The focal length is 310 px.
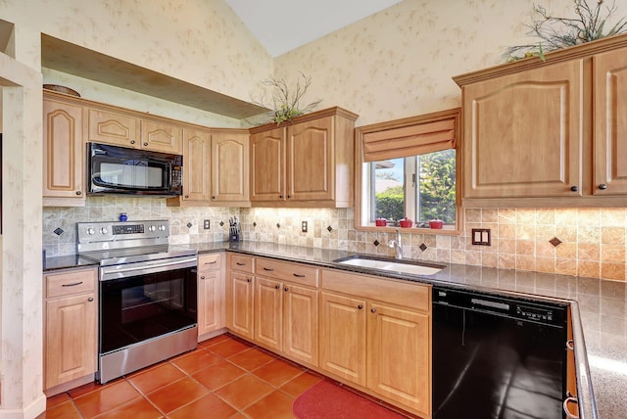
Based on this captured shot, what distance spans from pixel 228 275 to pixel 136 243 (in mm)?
961

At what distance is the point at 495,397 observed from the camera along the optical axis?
1.66 meters

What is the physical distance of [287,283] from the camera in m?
2.68

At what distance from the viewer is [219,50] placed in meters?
3.21

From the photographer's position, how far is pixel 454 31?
7.99ft

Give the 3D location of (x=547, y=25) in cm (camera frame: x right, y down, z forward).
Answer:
(154, -121, 206)

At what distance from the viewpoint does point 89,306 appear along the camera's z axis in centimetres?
236

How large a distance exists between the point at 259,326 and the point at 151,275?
3.46 feet

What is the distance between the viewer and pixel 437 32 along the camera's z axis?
2.52 m

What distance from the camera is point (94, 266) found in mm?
2371

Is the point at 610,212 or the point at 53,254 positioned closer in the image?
the point at 610,212

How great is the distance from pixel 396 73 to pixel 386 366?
92.6 inches

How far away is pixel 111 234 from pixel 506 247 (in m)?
3.33

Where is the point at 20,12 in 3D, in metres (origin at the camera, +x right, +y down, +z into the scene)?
(-1.92, -1.29, 2.05)

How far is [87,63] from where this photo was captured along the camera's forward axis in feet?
8.37

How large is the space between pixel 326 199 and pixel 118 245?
204cm

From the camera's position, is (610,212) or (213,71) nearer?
(610,212)

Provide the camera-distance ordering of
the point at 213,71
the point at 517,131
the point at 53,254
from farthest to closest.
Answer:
the point at 213,71 > the point at 53,254 > the point at 517,131

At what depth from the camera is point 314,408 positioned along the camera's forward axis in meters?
2.13

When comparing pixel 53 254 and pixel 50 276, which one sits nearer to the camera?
pixel 50 276

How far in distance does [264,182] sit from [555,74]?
2.48 m

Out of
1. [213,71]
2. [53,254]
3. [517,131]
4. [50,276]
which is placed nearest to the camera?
[517,131]

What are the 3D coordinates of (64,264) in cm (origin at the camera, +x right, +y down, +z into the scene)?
(-182, 40, 229)
